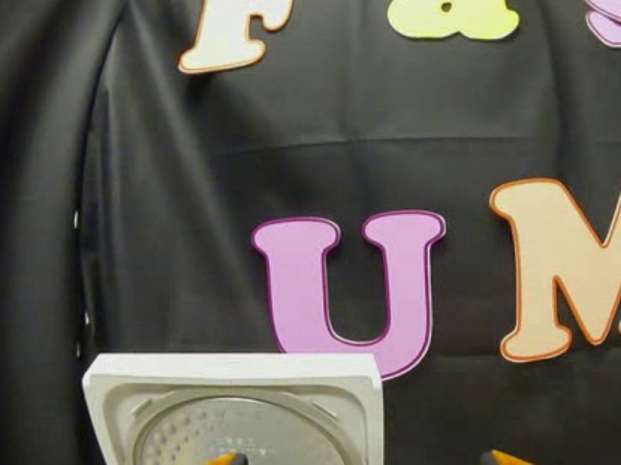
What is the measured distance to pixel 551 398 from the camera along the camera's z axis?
1.984ft

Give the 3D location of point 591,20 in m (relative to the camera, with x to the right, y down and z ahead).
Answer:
(0.478, -0.434, 0.656)

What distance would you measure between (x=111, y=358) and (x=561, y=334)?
1.926 feet

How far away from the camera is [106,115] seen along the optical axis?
0.79 metres

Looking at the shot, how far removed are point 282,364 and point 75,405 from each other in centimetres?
53.4

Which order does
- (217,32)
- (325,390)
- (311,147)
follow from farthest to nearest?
1. (217,32)
2. (311,147)
3. (325,390)

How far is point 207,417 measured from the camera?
13.30 inches

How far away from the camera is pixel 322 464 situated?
33.8cm

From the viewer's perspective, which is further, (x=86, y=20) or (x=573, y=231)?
(x=86, y=20)

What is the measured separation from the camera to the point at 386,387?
67.5 centimetres

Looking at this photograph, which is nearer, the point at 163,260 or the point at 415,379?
the point at 415,379

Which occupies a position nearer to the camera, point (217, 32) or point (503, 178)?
point (503, 178)

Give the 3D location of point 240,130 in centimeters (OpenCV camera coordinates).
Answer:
(-12.6, -20.1, 81.5)

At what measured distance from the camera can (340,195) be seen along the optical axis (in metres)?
0.75

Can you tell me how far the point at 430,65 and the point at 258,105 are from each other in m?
0.31

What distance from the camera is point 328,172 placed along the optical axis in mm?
761

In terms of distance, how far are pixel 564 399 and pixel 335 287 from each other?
0.41 metres

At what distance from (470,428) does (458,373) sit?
0.10m

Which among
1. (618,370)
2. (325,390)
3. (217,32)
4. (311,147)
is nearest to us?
(325,390)

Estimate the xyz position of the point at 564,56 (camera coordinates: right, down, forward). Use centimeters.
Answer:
(41.1, -34.0, 66.3)

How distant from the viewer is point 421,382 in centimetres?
66.2

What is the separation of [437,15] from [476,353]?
646 mm

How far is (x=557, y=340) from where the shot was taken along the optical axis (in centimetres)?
61.0
